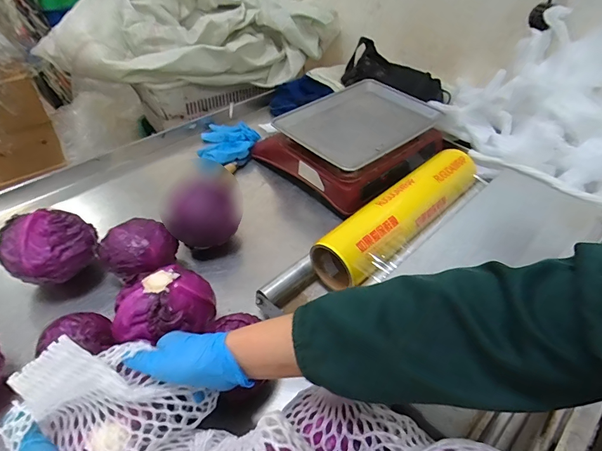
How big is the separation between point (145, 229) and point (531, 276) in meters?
0.528

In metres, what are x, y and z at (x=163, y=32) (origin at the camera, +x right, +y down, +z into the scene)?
(-0.404, -0.567, 1.100)

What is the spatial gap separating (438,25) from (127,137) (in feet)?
4.011

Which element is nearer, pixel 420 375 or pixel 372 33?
pixel 420 375

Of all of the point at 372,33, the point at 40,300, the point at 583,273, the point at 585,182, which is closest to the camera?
the point at 583,273

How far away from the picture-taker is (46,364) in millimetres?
329

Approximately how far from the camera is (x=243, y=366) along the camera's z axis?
1.160ft

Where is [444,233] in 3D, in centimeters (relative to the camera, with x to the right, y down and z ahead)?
(22.9, 1.2, 59.8)

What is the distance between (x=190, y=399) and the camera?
391mm

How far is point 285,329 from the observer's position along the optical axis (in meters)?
0.348

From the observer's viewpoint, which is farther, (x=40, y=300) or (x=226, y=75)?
(x=226, y=75)

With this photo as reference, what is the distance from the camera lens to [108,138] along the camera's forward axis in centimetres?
143.5

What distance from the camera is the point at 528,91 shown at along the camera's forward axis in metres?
0.874

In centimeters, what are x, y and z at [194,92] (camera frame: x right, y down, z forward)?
(-34.3, -42.9, 120.8)

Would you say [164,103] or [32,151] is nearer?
[164,103]

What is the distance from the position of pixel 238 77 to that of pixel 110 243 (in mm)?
781

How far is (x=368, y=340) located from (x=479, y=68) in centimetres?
105.4

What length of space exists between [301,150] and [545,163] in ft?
1.599

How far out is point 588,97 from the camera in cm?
83.4

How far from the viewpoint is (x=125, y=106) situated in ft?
5.123

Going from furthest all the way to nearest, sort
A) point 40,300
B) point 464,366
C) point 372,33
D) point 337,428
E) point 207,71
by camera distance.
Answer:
point 372,33 > point 207,71 > point 40,300 > point 337,428 > point 464,366

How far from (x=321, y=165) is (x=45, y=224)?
1.567ft

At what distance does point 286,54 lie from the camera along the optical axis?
118.0 centimetres
